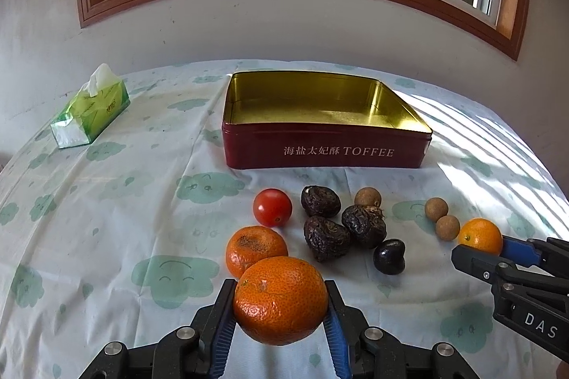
Which way, right or left, should the robot turn its wrist to bring the green tissue pack to the middle of the picture?
left
Which side of the cherry tomato seen at (271, 205), left or right in the camera view, faces away from the green tissue pack?
right
